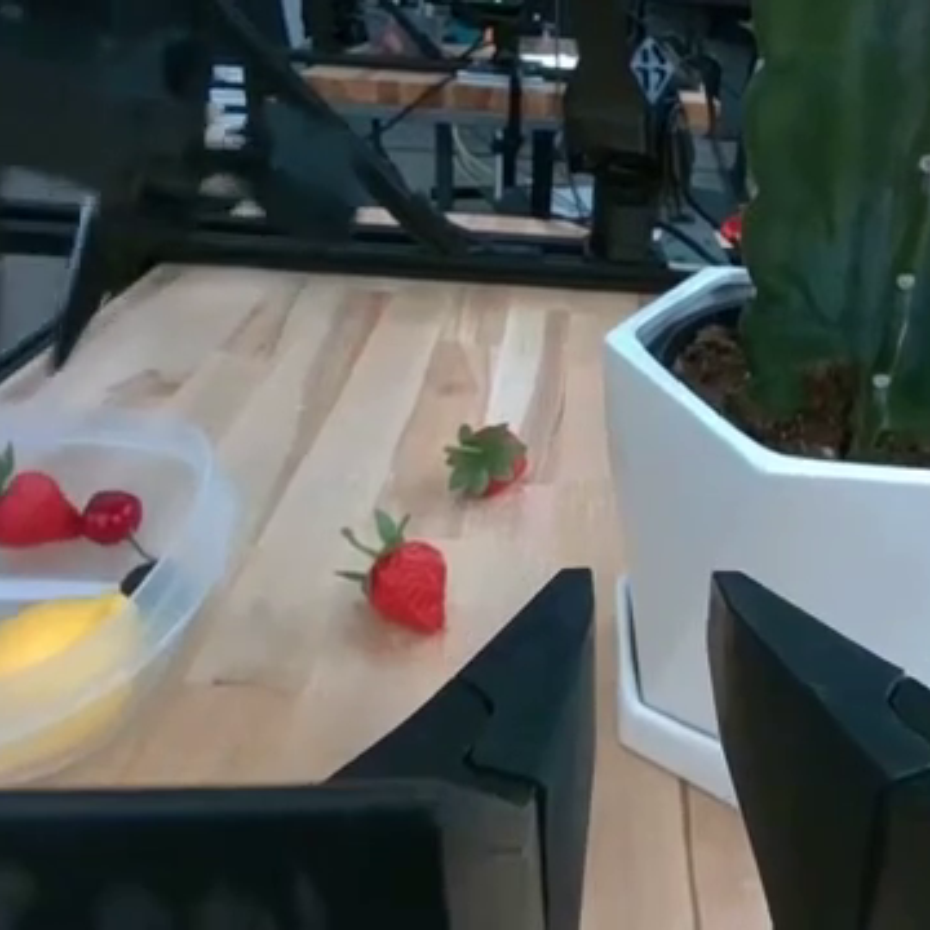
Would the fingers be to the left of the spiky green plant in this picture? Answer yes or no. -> Yes
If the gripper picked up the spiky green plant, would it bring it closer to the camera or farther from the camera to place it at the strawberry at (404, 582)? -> farther
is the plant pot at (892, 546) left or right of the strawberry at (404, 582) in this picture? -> right
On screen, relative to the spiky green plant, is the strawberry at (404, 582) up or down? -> down
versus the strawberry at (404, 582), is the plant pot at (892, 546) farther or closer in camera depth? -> closer
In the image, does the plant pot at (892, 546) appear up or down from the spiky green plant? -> down
